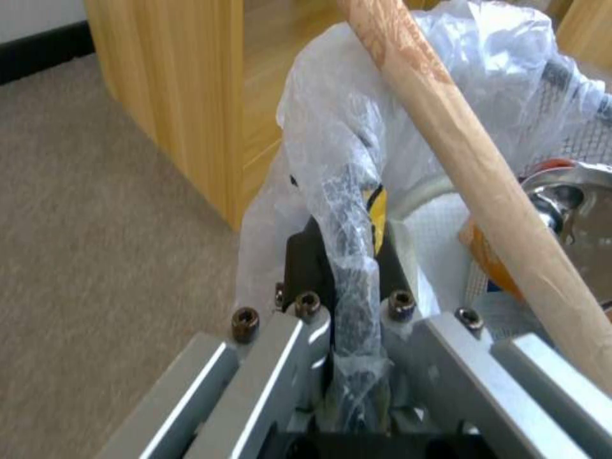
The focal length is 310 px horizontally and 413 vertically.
The image puts the translucent bag at pixel [337, 146] at a depth of 5 in.
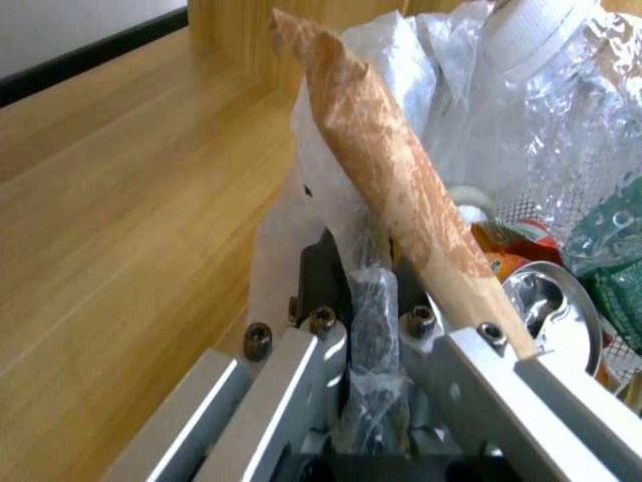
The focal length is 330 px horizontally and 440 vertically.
The image puts the stick at pixel [395, 188] at a depth of 4 in.
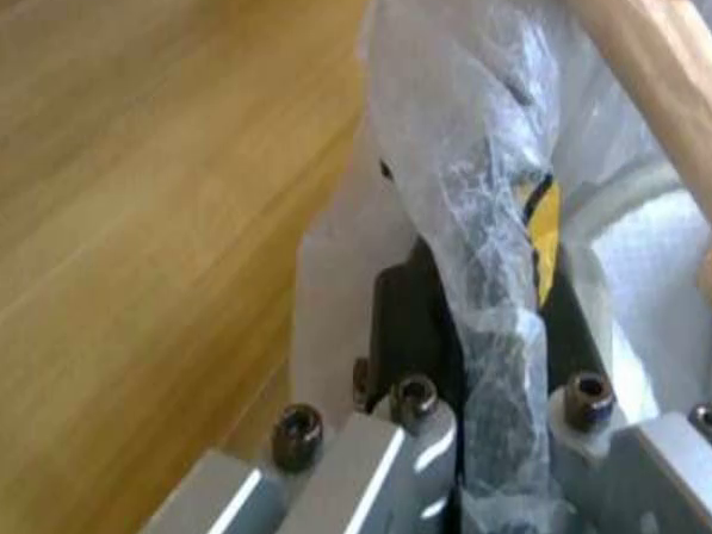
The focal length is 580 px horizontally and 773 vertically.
The image puts the spot at [85, 526] at a depth of 10 in.
